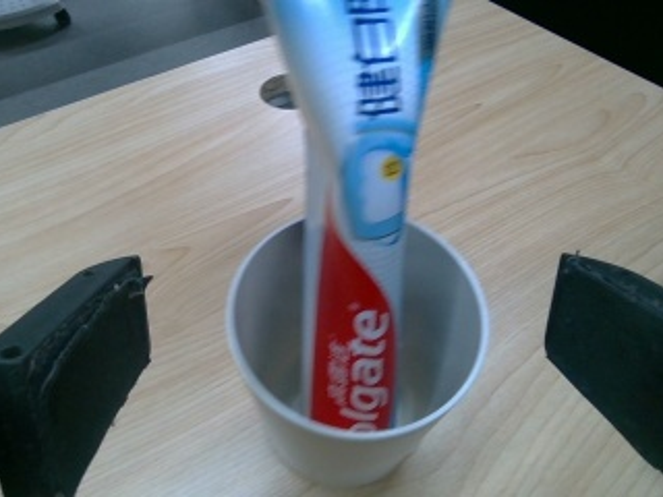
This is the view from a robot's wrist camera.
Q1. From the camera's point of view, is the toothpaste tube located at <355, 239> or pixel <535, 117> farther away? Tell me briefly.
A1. Farther: pixel <535, 117>

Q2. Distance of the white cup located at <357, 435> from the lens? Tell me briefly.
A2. Close to 0.116m.

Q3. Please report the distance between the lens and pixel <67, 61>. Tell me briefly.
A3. Close to 1.487m.

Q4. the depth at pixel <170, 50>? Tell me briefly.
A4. Looks like 1.532m.

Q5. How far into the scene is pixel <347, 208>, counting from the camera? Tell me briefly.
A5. Roughly 0.107m from the viewpoint.

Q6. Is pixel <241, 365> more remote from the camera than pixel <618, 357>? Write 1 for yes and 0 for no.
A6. 1

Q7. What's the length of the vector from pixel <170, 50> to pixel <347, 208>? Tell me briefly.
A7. Somewhere around 1.680m.

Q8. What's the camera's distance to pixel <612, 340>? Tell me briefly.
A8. It's 0.083m away.

